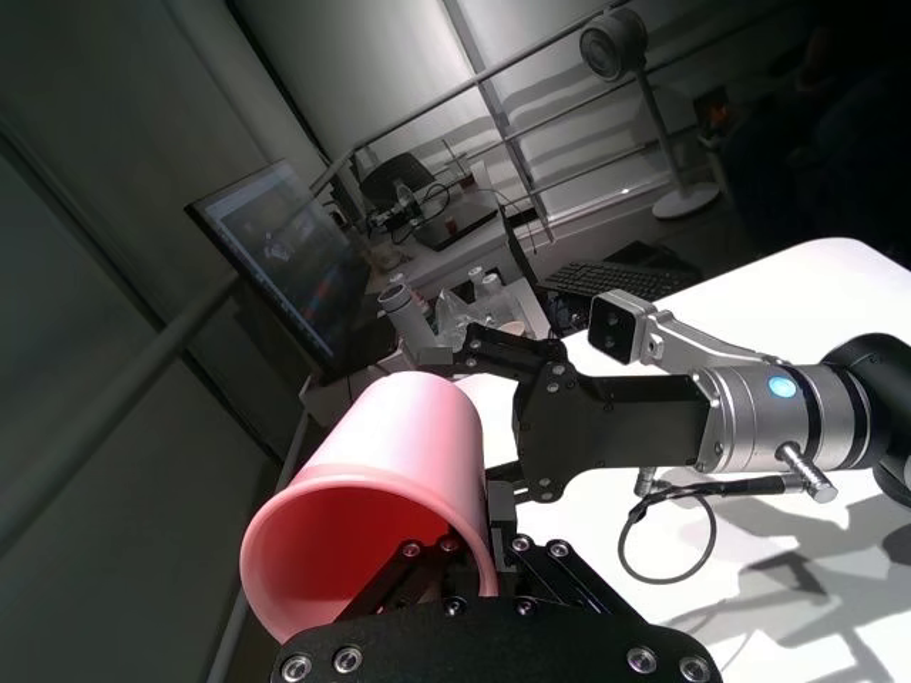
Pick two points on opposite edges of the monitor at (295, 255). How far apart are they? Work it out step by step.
Physical size: about 37.3 cm
Opposite edges: (234, 184), (355, 324)
Apparent size = sqrt((355 - 234)^2 + (324 - 184)^2) = 185 px
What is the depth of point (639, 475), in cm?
31.6
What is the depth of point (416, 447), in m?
0.147
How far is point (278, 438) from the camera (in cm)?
150.2
